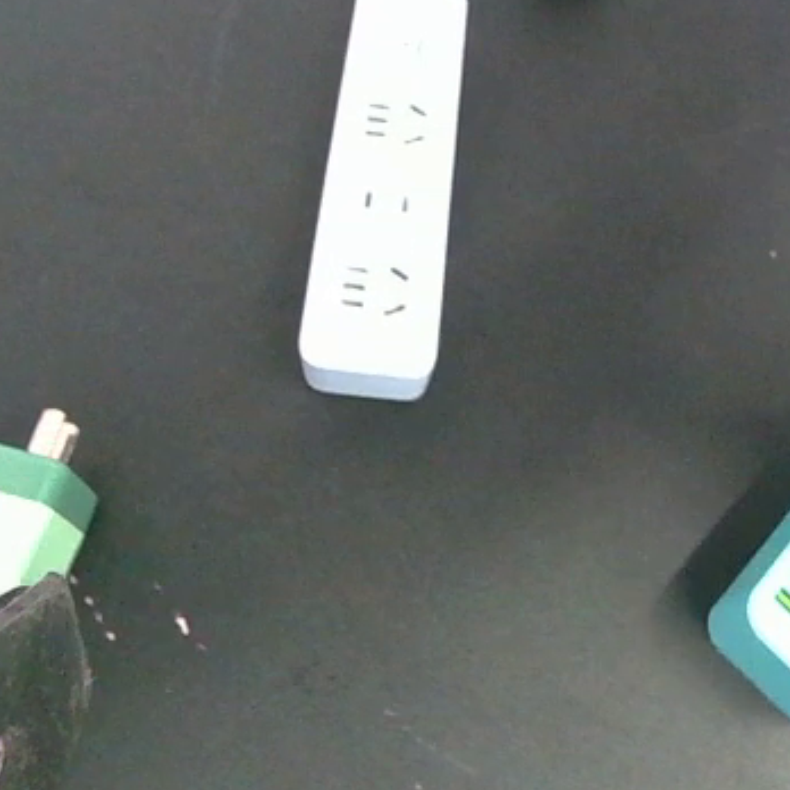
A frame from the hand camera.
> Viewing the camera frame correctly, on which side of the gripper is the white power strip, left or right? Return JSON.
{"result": "left"}
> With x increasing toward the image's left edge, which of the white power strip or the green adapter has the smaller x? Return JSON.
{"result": "the white power strip"}
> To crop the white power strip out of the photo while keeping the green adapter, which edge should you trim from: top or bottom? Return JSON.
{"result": "top"}
